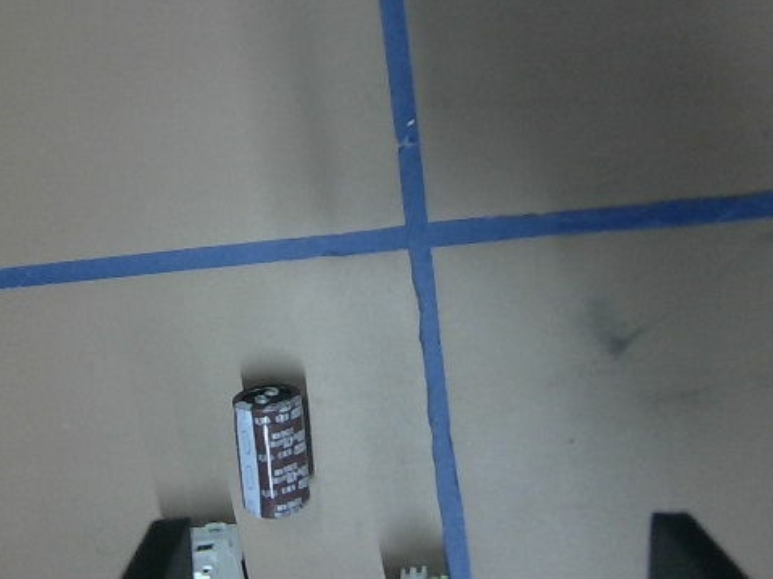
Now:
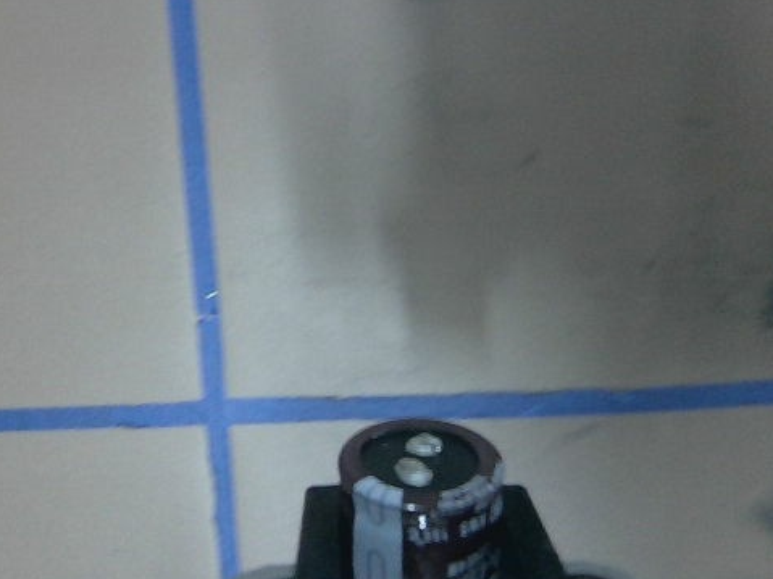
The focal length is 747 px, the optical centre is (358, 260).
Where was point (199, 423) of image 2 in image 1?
[402, 247]
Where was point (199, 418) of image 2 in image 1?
[402, 243]
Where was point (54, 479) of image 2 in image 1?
[263, 312]
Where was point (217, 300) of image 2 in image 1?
[415, 128]
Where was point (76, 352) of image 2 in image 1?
[283, 187]
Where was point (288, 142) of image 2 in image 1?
out of view
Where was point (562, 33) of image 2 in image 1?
out of view
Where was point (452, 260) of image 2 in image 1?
[645, 71]
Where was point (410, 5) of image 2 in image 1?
out of view
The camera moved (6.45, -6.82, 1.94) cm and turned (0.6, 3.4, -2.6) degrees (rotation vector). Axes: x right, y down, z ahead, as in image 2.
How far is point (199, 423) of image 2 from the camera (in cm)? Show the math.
Match in image 1: (402, 247)
Lens distortion: small
Corrected for the turn = (402, 247) rotated by (-0.6, -3.4, 2.6) degrees = (358, 256)
Parallax in y = 256 - 423 = -167 px
Pixels from centre = 256 - 260 = -4 px
Depth = (focal length · move down - pixels from centre · move ahead) / parallax = (747 · (-6.82) - (-4) · 1.94) / (-167) = (-5094.54 - (-7.76)) / (-167) = -5086.78 / (-167) = 30.5 cm
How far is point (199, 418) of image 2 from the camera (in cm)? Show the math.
Match in image 1: (402, 243)
Lens distortion: small
Corrected for the turn = (402, 243) rotated by (-0.6, -3.4, 2.6) degrees = (358, 252)
Parallax in y = 252 - 418 = -166 px
Pixels from centre = 252 - 260 = -8 px
Depth = (focal length · move down - pixels from centre · move ahead) / parallax = (747 · (-6.82) - (-8) · 1.94) / (-166) = (-5094.54 - (-15.52)) / (-166) = -5079.02 / (-166) = 30.6 cm
